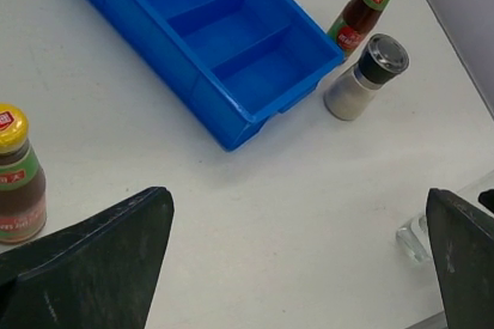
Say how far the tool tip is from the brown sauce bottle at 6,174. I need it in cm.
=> About 28.0 centimetres.
